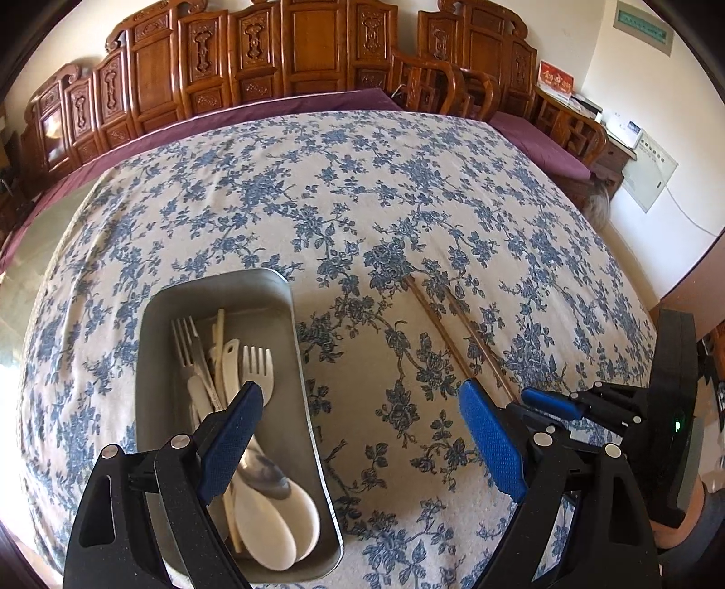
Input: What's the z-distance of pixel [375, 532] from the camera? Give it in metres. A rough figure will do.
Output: 0.15 metres
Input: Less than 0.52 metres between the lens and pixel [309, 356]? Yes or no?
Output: yes
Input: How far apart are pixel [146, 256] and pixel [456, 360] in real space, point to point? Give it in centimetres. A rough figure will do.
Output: 36 centimetres
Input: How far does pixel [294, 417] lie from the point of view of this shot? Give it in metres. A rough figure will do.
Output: 0.19 metres
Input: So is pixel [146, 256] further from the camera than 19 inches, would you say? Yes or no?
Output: no
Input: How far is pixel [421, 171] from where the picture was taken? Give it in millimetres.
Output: 376 millimetres
